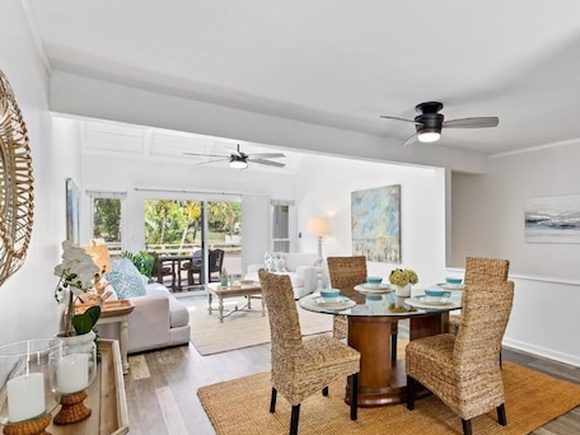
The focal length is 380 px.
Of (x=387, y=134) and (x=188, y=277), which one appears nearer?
(x=387, y=134)

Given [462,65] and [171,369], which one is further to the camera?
[171,369]

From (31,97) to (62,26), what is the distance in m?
0.44

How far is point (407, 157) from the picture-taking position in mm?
4546

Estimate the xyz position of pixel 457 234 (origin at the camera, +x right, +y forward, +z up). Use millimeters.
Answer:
(2731, 5828, -282)

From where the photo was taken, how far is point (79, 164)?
557cm

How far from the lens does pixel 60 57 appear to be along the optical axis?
8.75 ft

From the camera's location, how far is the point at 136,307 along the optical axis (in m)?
4.11

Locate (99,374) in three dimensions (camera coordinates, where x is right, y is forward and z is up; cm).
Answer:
(-80, 168, -68)

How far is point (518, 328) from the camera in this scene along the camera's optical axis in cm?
385

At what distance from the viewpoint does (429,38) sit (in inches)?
83.7

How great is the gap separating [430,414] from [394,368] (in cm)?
61

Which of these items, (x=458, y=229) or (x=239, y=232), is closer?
(x=458, y=229)

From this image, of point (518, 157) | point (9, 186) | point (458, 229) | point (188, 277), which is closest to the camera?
point (9, 186)

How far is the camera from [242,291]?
18.2ft

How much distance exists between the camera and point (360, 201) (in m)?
6.48

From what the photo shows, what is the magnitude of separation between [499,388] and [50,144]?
11.3ft

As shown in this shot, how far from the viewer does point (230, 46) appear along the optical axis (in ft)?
7.76

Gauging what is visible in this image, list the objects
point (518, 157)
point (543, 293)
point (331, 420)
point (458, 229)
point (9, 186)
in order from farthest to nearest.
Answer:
point (458, 229)
point (518, 157)
point (543, 293)
point (331, 420)
point (9, 186)

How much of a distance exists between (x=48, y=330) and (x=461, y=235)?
5.36m

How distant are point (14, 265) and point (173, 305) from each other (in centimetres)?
307

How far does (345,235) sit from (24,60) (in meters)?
5.50

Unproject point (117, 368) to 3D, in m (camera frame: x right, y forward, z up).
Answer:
(-0.73, 1.68, -0.65)
